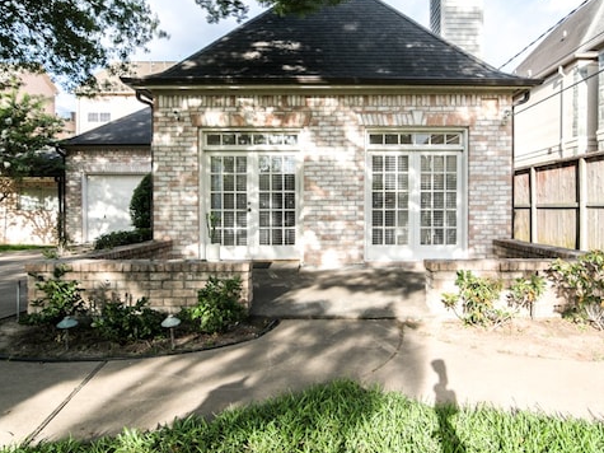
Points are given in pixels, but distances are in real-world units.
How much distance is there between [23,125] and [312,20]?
10208 millimetres

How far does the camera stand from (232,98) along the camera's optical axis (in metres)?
6.65

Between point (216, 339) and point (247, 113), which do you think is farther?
point (247, 113)

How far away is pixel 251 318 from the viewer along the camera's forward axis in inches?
160

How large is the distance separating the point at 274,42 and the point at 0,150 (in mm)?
10072

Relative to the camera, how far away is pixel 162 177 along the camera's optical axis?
6.71m

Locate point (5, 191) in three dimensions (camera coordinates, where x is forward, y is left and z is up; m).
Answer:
(12.75, 9.71, 1.18)

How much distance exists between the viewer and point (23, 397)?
2.63 m

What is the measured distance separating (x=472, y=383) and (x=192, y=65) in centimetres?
689

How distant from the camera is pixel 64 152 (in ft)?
40.5

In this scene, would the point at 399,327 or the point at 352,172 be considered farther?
the point at 352,172

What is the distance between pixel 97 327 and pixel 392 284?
3737 mm

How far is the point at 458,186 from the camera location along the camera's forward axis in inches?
260

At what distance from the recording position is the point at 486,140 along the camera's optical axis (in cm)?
637

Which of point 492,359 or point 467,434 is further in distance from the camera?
point 492,359

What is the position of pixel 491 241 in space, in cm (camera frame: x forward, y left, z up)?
(639, -340, -26)

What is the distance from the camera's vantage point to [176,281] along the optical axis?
4066 mm

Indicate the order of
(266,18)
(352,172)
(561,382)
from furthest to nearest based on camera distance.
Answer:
(266,18) → (352,172) → (561,382)

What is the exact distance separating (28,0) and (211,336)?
6619 mm

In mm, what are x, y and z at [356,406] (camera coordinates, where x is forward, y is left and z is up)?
(2242, -337, -1082)

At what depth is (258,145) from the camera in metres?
6.82

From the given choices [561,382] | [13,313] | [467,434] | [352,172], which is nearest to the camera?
[467,434]

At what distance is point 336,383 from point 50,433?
1.68 m
